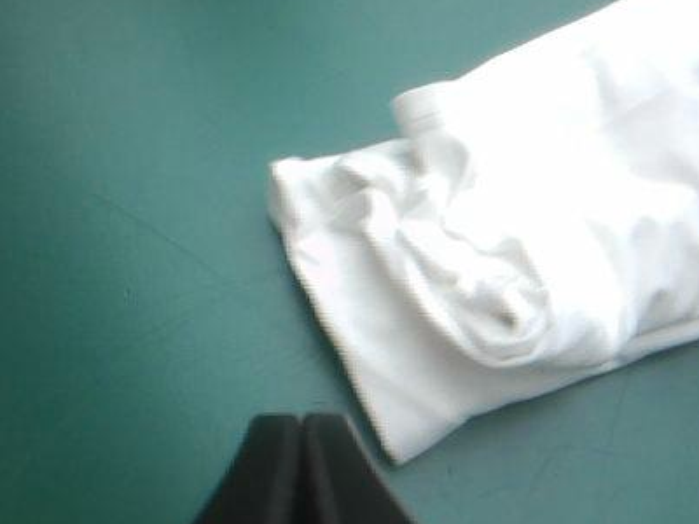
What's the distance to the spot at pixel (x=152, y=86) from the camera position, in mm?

About 476 mm from the camera.

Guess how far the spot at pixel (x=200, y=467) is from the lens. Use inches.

That's 16.0 in.

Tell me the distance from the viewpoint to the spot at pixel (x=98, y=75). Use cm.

Around 47.6 cm.

